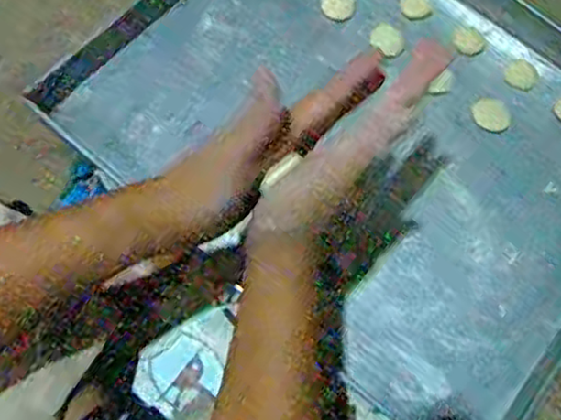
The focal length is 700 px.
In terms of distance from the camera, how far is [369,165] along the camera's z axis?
70.2 centimetres

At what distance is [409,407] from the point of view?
2.042 feet

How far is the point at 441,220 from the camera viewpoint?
2.216 feet

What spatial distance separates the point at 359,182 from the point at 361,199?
1.8 centimetres

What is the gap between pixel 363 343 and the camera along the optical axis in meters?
0.647

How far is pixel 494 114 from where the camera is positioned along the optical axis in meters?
0.700

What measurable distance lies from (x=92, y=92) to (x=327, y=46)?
0.809ft

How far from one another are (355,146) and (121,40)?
25.9 cm

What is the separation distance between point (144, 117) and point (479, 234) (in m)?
0.357

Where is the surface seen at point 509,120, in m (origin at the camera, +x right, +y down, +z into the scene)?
(0.235, -0.092, 0.701)

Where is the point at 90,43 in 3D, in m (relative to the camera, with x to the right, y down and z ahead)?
(-0.187, -0.165, 0.698)

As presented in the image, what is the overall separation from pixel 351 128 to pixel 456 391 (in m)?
0.270

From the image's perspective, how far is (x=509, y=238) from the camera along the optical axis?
660 millimetres

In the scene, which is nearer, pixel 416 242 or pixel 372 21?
pixel 416 242

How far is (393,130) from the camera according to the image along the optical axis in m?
0.702

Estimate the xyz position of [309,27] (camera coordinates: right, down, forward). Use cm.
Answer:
(3.1, -19.7, 74.7)

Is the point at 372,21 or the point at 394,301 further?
the point at 372,21

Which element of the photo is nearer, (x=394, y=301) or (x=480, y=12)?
(x=394, y=301)

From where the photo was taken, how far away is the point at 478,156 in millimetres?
686

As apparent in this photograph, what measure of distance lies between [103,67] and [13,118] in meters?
0.097

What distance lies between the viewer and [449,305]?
65.1 centimetres
